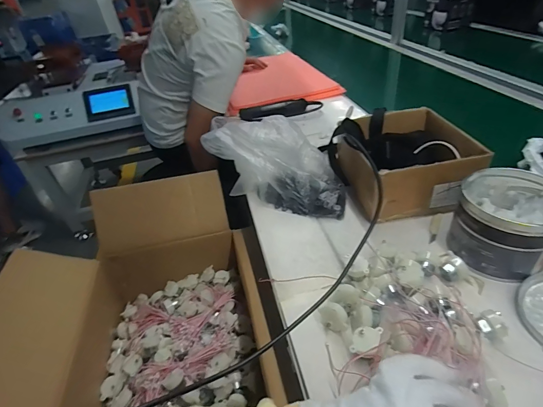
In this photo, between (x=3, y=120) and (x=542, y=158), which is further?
(x=3, y=120)

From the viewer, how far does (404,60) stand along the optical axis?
4.777ft

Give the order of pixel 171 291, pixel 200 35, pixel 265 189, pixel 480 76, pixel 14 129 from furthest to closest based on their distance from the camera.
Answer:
pixel 14 129 → pixel 480 76 → pixel 200 35 → pixel 171 291 → pixel 265 189

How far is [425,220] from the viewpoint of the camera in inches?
21.23

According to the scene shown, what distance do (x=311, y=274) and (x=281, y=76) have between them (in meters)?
0.97

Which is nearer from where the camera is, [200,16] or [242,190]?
[242,190]

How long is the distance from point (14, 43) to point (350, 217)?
1.79 meters

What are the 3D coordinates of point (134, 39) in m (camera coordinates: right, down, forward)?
(-0.641, -0.765, 1.551)

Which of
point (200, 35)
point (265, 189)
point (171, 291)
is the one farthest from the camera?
point (200, 35)

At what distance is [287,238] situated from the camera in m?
0.55

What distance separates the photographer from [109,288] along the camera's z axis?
679 millimetres

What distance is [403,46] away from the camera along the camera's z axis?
4.596 feet

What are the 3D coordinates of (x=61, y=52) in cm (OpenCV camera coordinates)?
(-96.8, -69.5, 153.4)

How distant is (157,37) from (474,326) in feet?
3.28

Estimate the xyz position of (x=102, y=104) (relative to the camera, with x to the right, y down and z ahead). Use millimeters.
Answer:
(-735, -432, 1440)

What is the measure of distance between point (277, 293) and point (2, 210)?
70.11 inches

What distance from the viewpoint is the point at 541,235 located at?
389 mm

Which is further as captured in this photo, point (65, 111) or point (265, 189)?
point (65, 111)

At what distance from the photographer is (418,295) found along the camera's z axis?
1.316 feet

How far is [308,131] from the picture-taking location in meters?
0.88

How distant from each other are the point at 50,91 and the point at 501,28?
2.04 meters

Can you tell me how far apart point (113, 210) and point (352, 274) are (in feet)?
1.62

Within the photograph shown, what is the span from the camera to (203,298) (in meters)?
0.68
